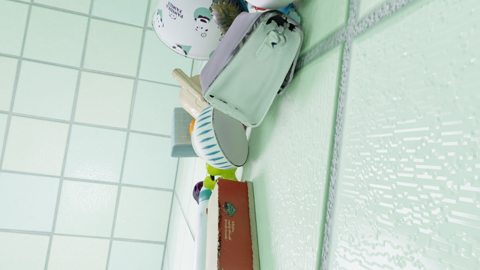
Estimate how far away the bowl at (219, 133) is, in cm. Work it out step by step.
Edge pixels: (218, 110), (218, 169)
True size ≈ 10.1 cm
Size in the image = 169 − 110 = 59 px
Focal length ≈ 340 px
Depth = focal length × true size / size in the image = 340 × 10.1 / 59 = 58.2 cm
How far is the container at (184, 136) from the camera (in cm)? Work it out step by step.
Edge pixels: (182, 107), (182, 157)
True size ≈ 13.0 cm
Size in the image = 157 − 107 = 50 px
Depth = focal length × true size / size in the image = 340 × 13.0 / 50 = 88.4 cm
